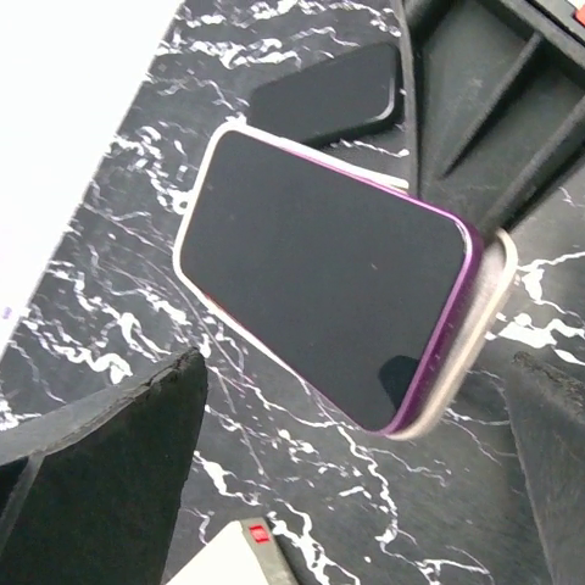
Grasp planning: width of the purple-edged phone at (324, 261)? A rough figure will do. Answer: 7 cm
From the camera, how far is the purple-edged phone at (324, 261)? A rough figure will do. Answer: 18 cm
